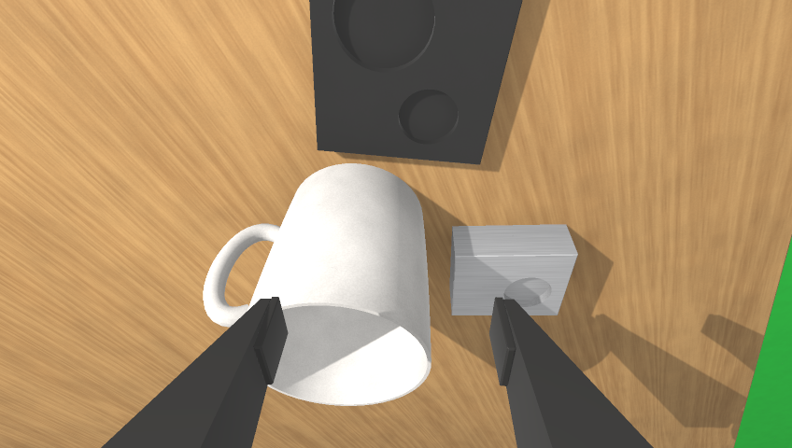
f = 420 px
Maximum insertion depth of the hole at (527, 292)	0.6 cm
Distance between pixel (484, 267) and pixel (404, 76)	12.3 cm
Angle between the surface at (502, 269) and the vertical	90°
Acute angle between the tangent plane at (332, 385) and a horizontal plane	90°
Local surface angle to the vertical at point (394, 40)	90°
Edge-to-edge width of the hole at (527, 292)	3.0 cm
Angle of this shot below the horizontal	48°
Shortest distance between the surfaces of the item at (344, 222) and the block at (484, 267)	1.8 cm
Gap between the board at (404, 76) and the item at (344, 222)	1.2 cm
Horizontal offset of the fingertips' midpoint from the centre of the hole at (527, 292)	13.2 cm
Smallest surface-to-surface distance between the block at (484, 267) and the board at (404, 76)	5.3 cm
